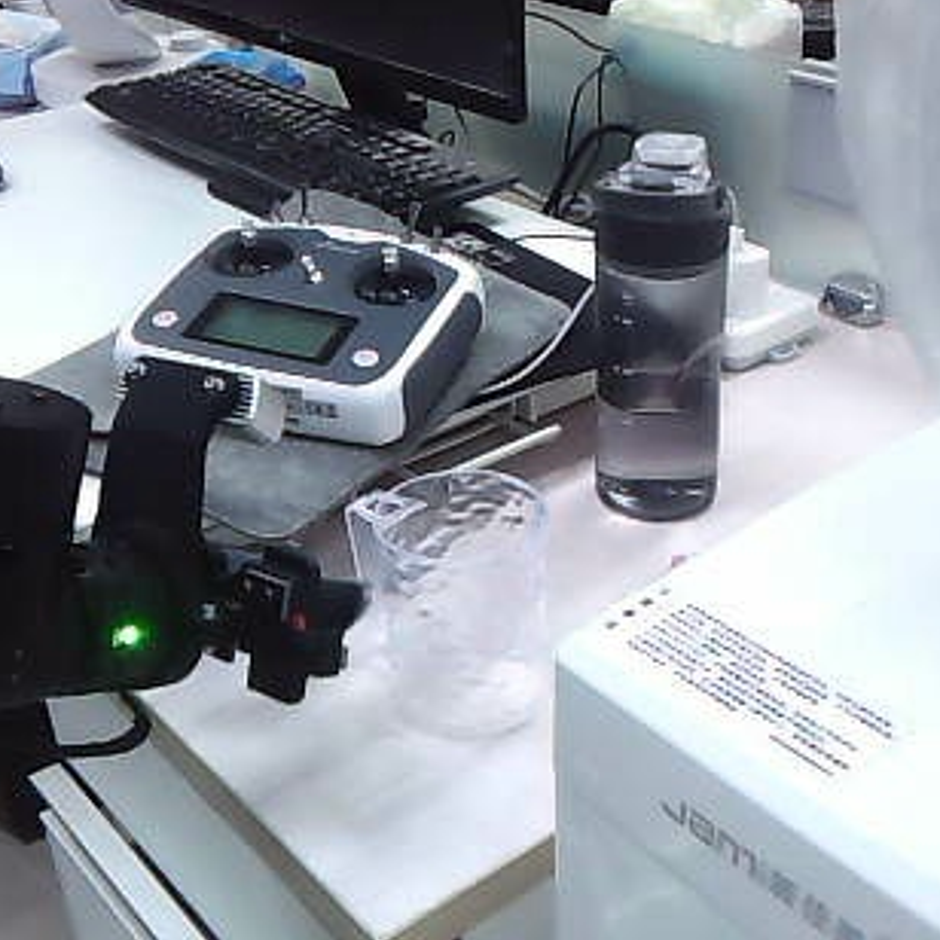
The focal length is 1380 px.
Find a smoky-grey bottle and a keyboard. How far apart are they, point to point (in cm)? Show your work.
Smoky-grey bottle: at (663, 215), depth ≈ 68.9 cm
Keyboard: at (263, 138), depth ≈ 111.1 cm
Difference across the image ≈ 32.6 cm
Depth difference = 111.1 - 68.9 = 42.2 cm
Distance = √(difference across the image² + depth difference²) = √(32.6² + 42.2²) = 53.3 cm
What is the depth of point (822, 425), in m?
0.881
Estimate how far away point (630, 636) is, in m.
0.347
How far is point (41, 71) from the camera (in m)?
1.433
